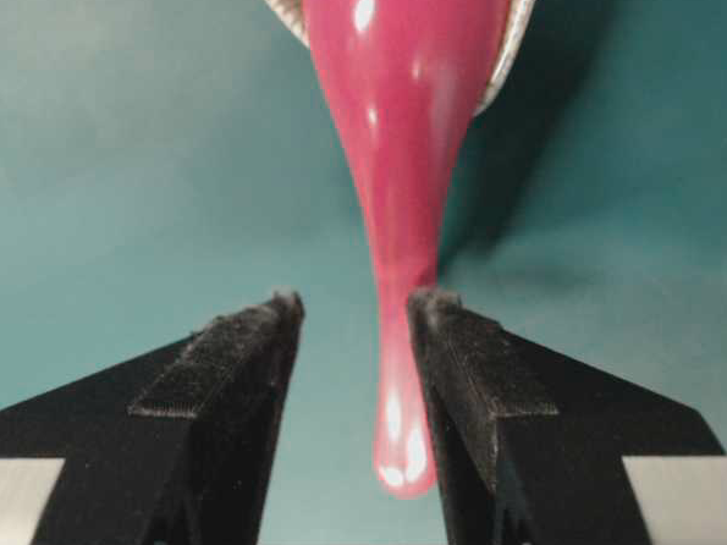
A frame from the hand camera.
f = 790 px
In this photo, of the spot at (21, 15) and the spot at (14, 395), the more distant one is the spot at (14, 395).
The estimated depth of the spot at (698, 99) from the camera is 168 millimeters.
The spot at (218, 221) lies at roughly 201 millimeters from the camera.
The distance between the lens and the spot at (478, 196) is 184 millimeters.
The spot at (329, 416) lies at a distance from the spot at (159, 199) of about 71 millimeters.
